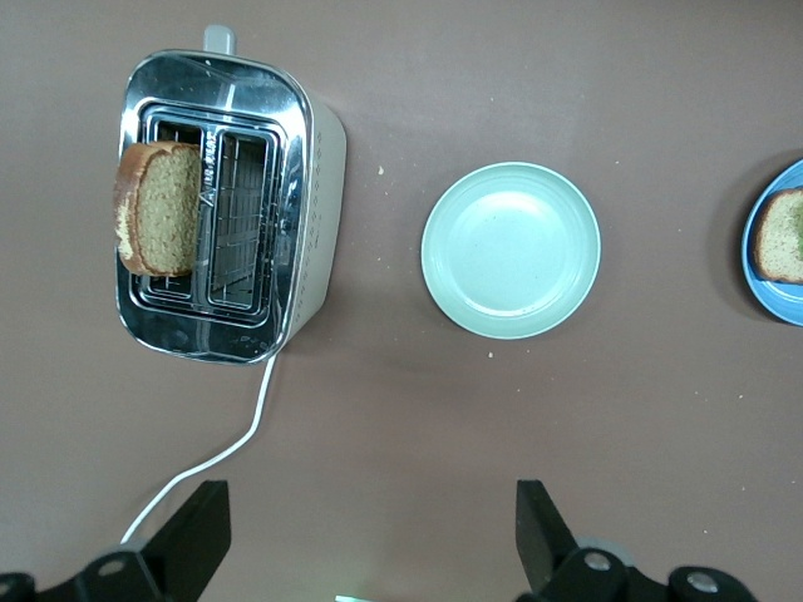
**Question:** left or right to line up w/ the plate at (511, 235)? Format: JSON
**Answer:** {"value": "right"}

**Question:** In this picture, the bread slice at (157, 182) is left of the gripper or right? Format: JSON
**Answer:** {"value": "left"}

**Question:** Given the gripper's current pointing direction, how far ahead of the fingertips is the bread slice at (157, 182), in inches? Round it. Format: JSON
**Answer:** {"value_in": 8}

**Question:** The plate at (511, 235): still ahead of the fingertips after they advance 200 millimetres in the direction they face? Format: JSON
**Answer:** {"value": true}

